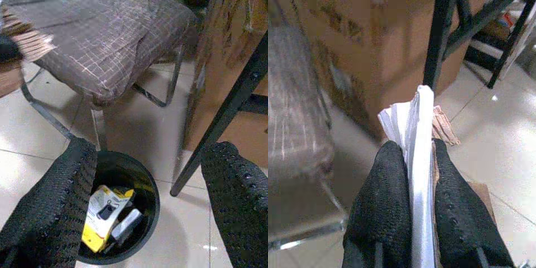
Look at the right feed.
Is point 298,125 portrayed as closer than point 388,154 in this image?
No

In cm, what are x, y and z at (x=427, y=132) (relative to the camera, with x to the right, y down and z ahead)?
(0.8, -0.1, 7.9)

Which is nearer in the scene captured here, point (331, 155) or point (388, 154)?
point (388, 154)

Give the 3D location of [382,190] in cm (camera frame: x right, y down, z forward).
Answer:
(-0.6, 1.6, 6.5)

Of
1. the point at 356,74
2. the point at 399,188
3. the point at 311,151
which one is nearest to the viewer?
the point at 399,188

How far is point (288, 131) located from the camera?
347 millimetres

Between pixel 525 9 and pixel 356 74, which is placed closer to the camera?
pixel 356 74

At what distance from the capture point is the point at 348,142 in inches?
32.04

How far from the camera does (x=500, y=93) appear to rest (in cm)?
97.0

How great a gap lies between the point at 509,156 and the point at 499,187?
0.428 ft

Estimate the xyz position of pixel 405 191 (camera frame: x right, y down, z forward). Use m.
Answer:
(0.001, 0.017, 0.067)

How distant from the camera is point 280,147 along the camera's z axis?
329mm

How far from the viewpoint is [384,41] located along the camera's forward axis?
47.6cm

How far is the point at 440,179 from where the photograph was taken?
6.8 centimetres

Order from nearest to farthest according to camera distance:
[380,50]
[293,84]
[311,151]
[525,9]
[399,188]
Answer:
1. [399,188]
2. [311,151]
3. [293,84]
4. [380,50]
5. [525,9]

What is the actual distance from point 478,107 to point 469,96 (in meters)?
0.063

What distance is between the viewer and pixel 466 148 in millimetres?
833

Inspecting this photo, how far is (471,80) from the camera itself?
100.1 centimetres

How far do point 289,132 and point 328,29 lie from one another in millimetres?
320

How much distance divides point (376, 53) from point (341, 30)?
4.15 inches

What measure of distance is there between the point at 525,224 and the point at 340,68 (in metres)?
0.719

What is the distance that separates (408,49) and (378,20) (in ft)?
0.471

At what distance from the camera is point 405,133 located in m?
0.091
